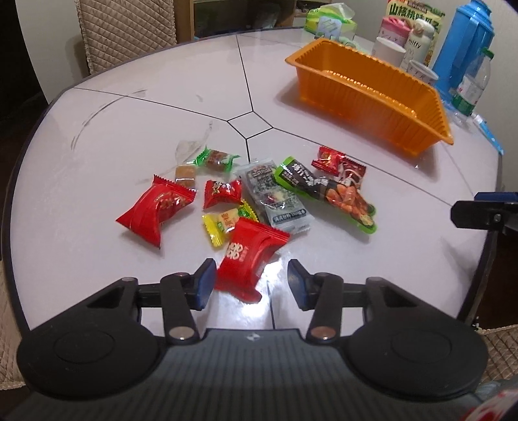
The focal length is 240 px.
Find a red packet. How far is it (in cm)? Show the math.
Pixel: (254, 242)
Edge pixels: (233, 295), (265, 225)
Apparent size = √((265 − 233)² + (295 − 225)²) = 77 px
Real size ≈ 6.5 cm
Depth = focal length × real size / apparent size = 240 × 6.5 / 77 = 20.3 cm
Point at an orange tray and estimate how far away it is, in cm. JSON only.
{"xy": [384, 101], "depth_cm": 27.0}
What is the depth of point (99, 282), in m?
0.187
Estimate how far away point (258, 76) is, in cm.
39.7
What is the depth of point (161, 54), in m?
0.451
